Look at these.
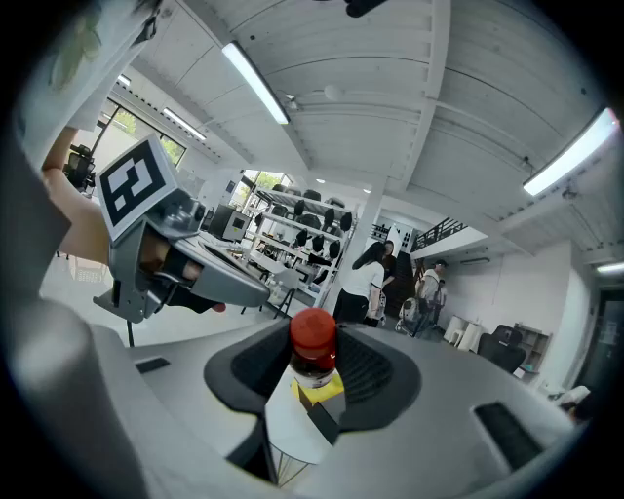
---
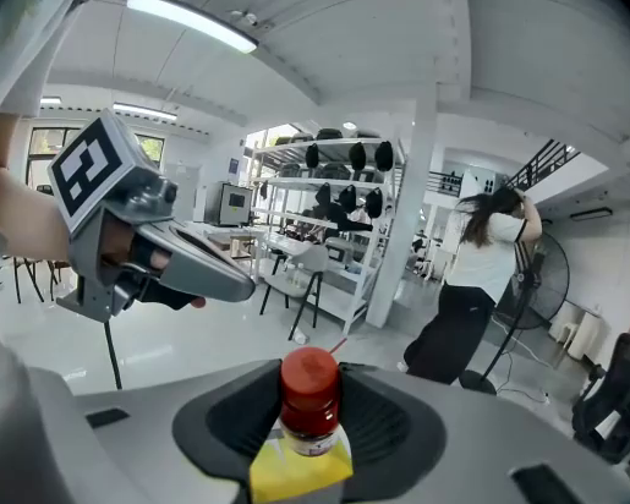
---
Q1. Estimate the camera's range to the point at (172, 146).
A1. 386 centimetres

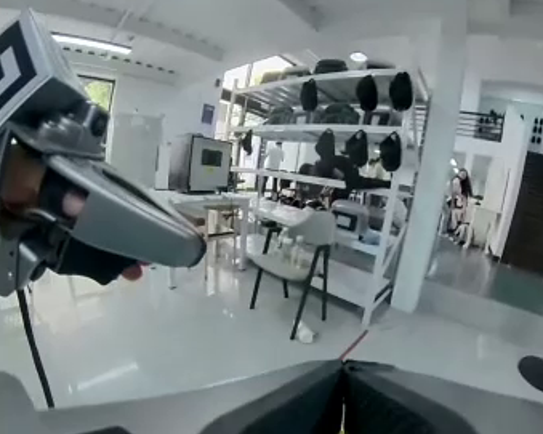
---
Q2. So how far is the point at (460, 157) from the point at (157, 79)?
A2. 840 centimetres

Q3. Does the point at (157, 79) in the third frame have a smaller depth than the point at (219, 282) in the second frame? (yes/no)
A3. no

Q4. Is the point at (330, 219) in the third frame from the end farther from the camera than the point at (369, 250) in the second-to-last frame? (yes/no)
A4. yes

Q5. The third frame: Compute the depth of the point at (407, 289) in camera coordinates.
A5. 181 centimetres

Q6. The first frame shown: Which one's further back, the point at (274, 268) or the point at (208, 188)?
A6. the point at (208, 188)

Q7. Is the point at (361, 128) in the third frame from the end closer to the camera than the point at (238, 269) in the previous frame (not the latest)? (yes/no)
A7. no

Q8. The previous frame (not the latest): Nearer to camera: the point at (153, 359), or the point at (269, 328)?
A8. the point at (153, 359)

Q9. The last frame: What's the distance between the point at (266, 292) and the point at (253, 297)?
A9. 33 centimetres

